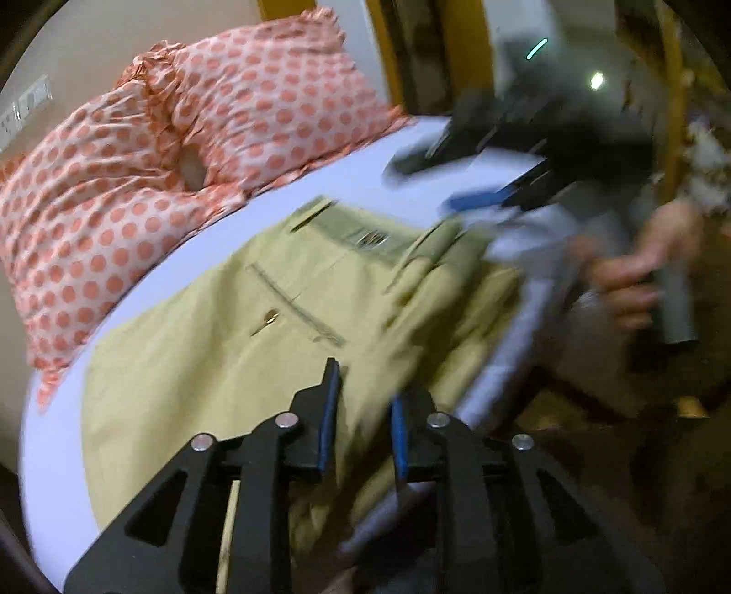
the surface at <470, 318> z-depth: 148 mm
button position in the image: <267, 317>
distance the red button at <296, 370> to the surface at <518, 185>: Red button not visible
